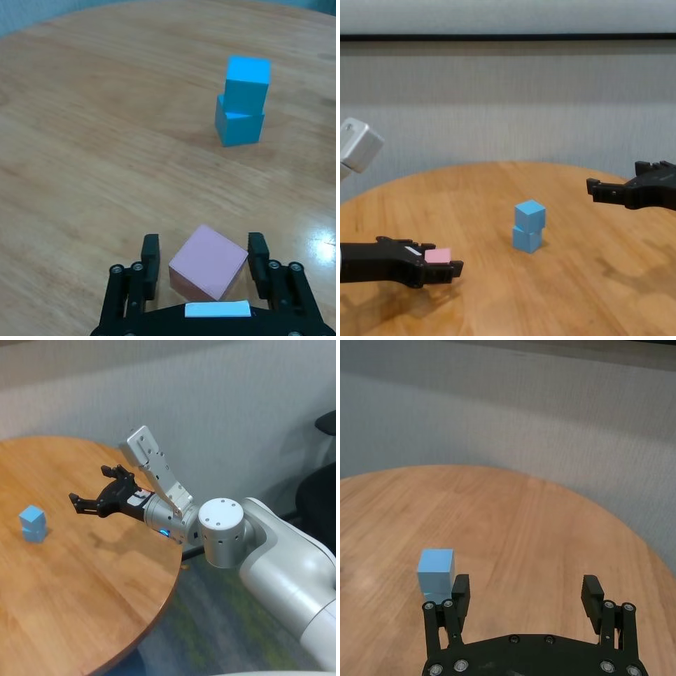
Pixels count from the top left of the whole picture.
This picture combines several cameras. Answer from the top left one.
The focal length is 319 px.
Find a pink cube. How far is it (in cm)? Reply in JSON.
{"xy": [206, 264], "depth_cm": 16.0}
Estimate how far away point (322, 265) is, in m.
0.191
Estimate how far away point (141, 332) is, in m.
0.099
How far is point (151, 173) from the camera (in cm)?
23.9
